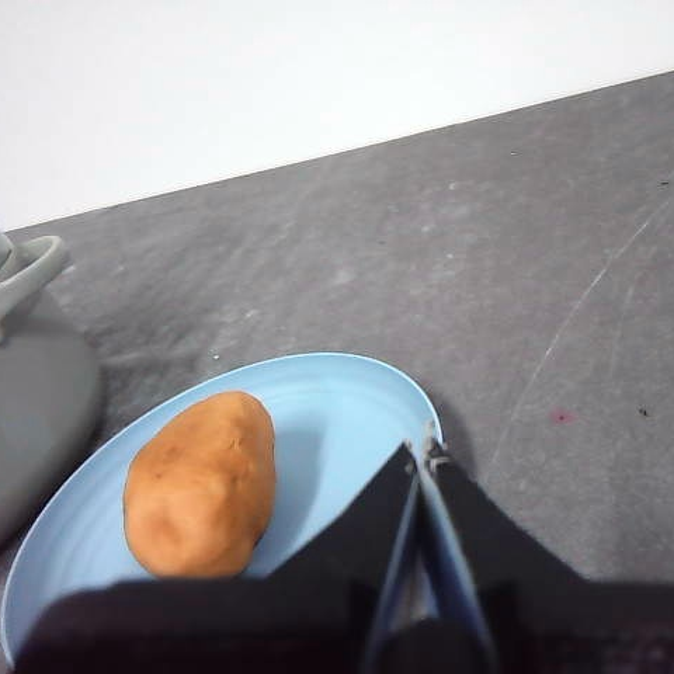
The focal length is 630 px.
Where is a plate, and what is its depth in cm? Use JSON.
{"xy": [343, 407], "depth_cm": 34.4}
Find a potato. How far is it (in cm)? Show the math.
Pixel: (200, 490)
Opposite edges: (127, 484), (274, 484)
Apparent size = 274 - 127 = 147 px
Physical size: about 5.9 cm
Distance = focal length * physical size / apparent size = 630 * 5.9 / 147 = 25.3 cm
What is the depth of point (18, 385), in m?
0.32
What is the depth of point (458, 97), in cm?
73.2
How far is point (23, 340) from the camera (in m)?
0.32
